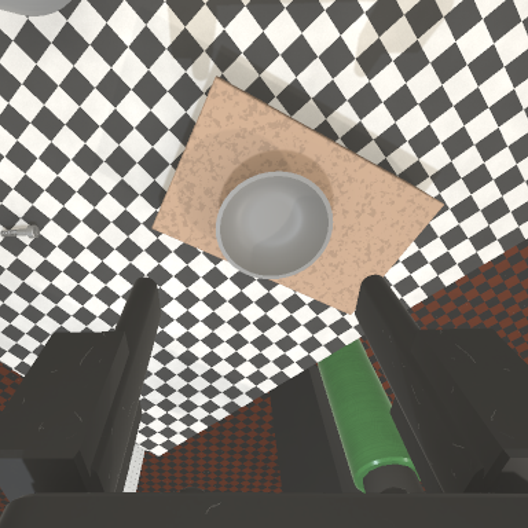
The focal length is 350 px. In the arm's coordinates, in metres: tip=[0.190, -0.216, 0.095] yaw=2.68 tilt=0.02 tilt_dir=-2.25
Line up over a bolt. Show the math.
Bolt: pixel (28, 231)
Going straight down, the gripper lands at: (243, 193)
Offset right in the picture ≈ -0.182 m
Offset up in the picture ≈ -0.043 m
Picture right, in the arm's axes = (cos(yaw), sin(yaw)) = (cos(2.68), sin(2.68)) = (-0.895, 0.445)
Picture up, in the arm's axes = (-sin(yaw), cos(yaw)) = (-0.445, -0.895)
Move = offset right · picture right + offset up · picture up = -0.182 · (-0.895, 0.445) + (-0.043) · (-0.445, -0.895) = (0.182, -0.043) m
New position = tip + move = (0.190, -0.216) + (0.182, -0.043) = (0.372, -0.259) m
Distance to move = √(0.182² + (-0.043)²) = 0.187 m
Lined up to begin with (within 0.02 m)? 0.187 ≥ 0.02, so no
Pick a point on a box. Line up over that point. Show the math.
Box: pixel (281, 143)
Going straight down, the gripper lands at: (243, 193)
Offset right in the picture ≈ 0.025 m
Offset up in the picture ≈ 0.030 m
Picture right, in the arm's axes = (cos(yaw), sin(yaw)) = (cos(2.68), sin(2.68)) = (-0.895, 0.445)
Picture up, in the arm's axes = (-sin(yaw), cos(yaw)) = (-0.445, -0.895)
Move = offset right · picture right + offset up · picture up = 0.025 · (-0.895, 0.445) + 0.030 · (-0.445, -0.895) = (-0.036, -0.016) m
New position = tip + move = (0.190, -0.216) + (-0.036, -0.016) = (0.154, -0.232) m
Distance to move = √((-0.036)² + (-0.016)²) = 0.039 m
Lined up to begin with (within 0.02 m)? 0.039 ≥ 0.02, so no
